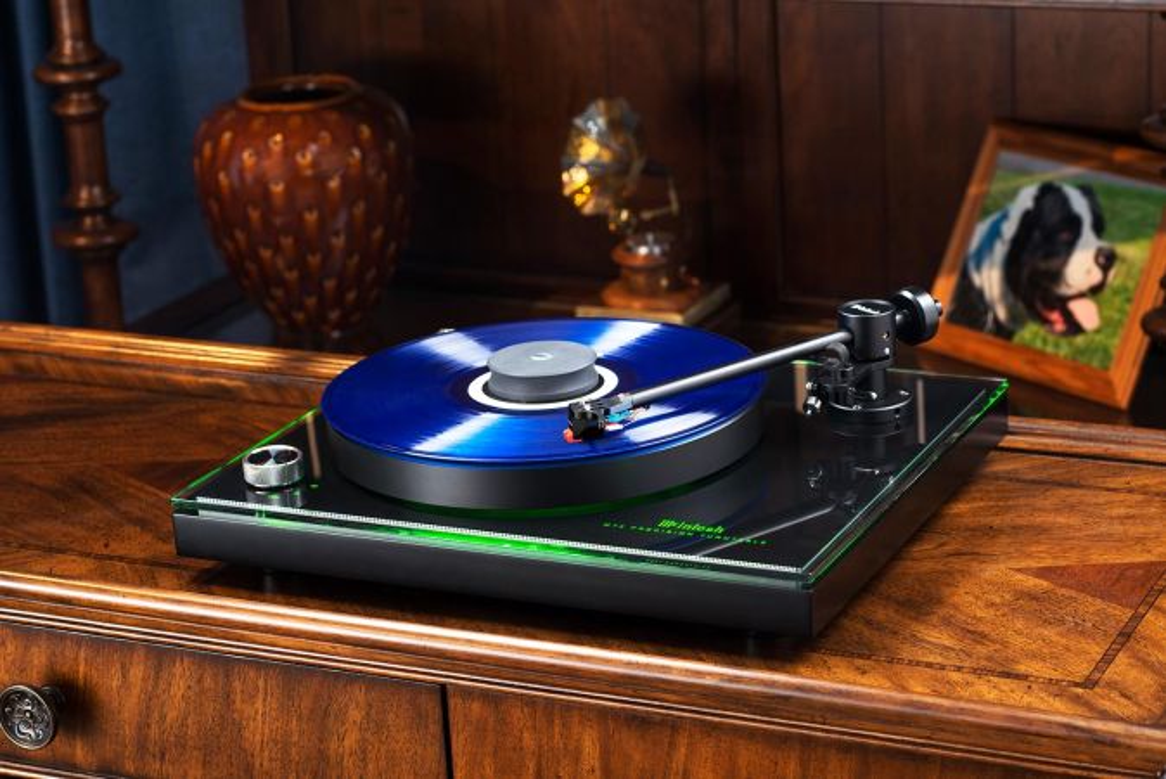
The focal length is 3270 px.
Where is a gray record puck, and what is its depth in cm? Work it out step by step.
Position in the image: (542, 371)
Edges: (490, 376), (594, 367)
Size in the image = √((594 − 490)² + (376 − 367)²) = 104 px
Actual size ≈ 7.1 cm
Depth = focal length × actual size ÷ size in the image = 3270 × 7.1 ÷ 104 = 223.2 cm
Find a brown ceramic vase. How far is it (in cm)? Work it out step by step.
Position in the image: (308, 199)
Edges: (294, 78), (326, 345)
Size in the image = √((326 − 294)² + (345 − 78)²) = 269 px
Actual size ≈ 26.2 cm
Depth = focal length × actual size ÷ size in the image = 3270 × 26.2 ÷ 269 = 318.5 cm
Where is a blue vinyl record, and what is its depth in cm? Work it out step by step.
Position in the image: (519, 433)
Edges: (322, 409), (762, 378)
Size in the image = √((762 − 322)² + (409 − 378)²) = 441 px
Actual size ≈ 30.2 cm
Depth = focal length × actual size ÷ size in the image = 3270 × 30.2 ÷ 441 = 223.9 cm
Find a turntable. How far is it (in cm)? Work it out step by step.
Position in the image: (615, 468)
Edges: (172, 502), (1002, 433)
Size in the image = √((1002 − 172)² + (502 − 433)²) = 833 px
Actual size ≈ 55.3 cm
Depth = focal length × actual size ÷ size in the image = 3270 × 55.3 ÷ 833 = 217.1 cm
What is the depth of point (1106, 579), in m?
2.125
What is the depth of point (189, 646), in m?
2.164
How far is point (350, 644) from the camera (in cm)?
211.5
